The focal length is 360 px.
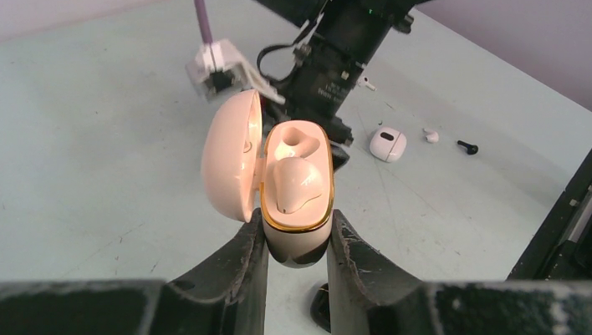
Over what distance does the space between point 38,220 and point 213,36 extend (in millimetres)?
387

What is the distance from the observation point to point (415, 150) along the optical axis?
507 millimetres

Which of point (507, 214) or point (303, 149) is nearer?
point (303, 149)

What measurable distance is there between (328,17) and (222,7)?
0.441 metres

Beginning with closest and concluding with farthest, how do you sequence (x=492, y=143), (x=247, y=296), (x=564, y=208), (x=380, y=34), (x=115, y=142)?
1. (x=247, y=296)
2. (x=380, y=34)
3. (x=115, y=142)
4. (x=564, y=208)
5. (x=492, y=143)

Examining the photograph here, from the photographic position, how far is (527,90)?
648 millimetres

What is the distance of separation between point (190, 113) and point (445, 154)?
1.195 feet

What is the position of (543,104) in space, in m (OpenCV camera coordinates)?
(0.444, -0.114, 0.628)

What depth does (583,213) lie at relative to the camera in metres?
0.473

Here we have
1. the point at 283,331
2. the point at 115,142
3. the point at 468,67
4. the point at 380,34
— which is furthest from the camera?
the point at 468,67

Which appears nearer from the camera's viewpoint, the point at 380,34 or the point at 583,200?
the point at 380,34

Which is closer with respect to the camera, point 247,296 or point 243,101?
point 247,296

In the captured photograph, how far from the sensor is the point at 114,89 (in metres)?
0.502

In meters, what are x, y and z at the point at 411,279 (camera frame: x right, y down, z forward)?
(0.025, 0.024, 0.077)

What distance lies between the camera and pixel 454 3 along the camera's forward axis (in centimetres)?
77.1

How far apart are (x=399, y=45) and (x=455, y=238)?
1.331 ft

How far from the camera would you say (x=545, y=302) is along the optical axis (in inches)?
1.27

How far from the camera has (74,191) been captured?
1.301 feet

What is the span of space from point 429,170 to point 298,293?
0.834 feet

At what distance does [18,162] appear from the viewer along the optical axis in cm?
41.0

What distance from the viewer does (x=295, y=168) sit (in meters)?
0.106

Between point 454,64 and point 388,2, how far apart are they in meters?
0.476

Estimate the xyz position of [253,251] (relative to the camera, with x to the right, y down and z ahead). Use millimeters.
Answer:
(-11, 23, 97)
